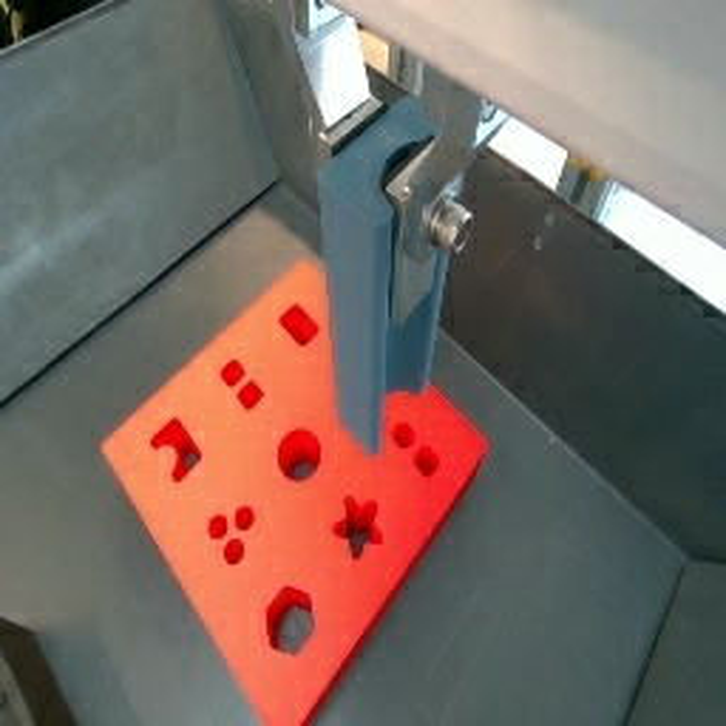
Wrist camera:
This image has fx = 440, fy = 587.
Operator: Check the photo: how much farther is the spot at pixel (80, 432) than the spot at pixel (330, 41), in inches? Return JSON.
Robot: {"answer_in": 11.9}
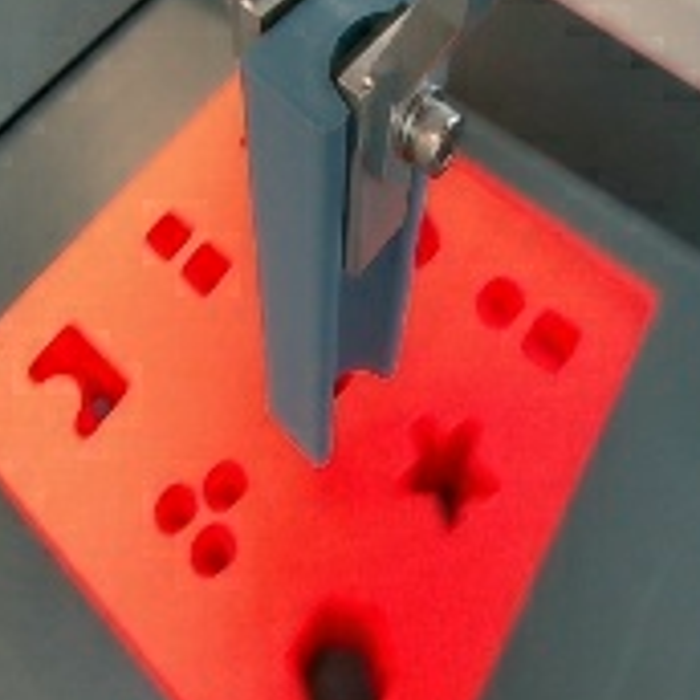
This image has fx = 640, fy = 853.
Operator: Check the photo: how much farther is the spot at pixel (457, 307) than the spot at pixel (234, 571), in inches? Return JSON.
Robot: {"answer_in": 2.1}
